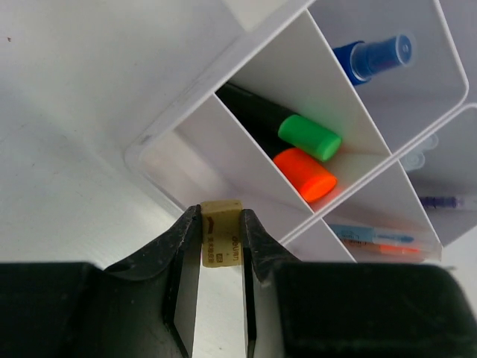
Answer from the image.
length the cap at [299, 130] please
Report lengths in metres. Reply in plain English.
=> Measured along its longest side, the cap at [299, 130] is about 0.036 metres.
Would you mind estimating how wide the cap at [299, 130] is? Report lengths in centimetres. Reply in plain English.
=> The cap at [299, 130] is approximately 1.8 centimetres in width.
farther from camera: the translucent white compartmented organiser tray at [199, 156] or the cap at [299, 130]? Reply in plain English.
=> When the translucent white compartmented organiser tray at [199, 156] and the cap at [299, 130] are compared by camera distance, the farther is the translucent white compartmented organiser tray.
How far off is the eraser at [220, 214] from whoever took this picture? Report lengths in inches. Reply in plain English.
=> The range from the camera to the eraser at [220, 214] is 5.5 inches.
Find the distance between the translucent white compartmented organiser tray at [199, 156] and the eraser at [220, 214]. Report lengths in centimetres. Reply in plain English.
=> The distance separating the translucent white compartmented organiser tray at [199, 156] and the eraser at [220, 214] is roughly 9.6 centimetres.
